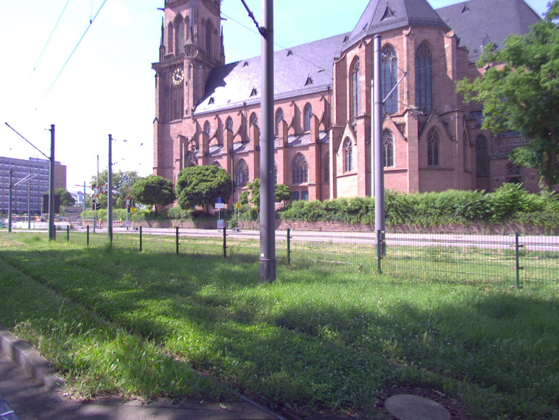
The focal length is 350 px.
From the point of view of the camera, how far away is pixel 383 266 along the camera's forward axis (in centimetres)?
992

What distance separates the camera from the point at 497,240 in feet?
73.9

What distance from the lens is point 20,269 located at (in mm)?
9749

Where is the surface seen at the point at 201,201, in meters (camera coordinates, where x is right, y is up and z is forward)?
(-9.53, 1.02, 41.97)

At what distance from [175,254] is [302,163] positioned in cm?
4051

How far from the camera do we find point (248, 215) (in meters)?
39.9

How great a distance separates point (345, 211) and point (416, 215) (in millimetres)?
6274

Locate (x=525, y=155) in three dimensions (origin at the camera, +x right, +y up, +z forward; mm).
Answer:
(20192, 4335, 30217)

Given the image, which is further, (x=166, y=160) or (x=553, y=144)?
(x=166, y=160)

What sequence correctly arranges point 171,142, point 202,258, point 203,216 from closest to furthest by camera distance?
point 202,258 < point 203,216 < point 171,142

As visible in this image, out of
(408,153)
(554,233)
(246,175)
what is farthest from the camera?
(246,175)

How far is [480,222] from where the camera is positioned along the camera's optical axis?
26239 mm

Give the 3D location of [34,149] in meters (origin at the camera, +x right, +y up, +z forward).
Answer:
(-15.25, 3.66, 20.67)

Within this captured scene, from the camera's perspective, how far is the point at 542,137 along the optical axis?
2904 centimetres

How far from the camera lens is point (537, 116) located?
2672cm

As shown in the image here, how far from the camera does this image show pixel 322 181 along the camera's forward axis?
166 feet

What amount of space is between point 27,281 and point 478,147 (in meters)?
46.8

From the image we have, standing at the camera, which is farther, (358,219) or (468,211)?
(358,219)

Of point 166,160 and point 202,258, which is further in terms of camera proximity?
point 166,160

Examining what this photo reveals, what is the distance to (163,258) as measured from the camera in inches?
493

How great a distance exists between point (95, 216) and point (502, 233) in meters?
61.0

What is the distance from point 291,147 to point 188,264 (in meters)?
43.4

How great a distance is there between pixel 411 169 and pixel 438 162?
11.1ft
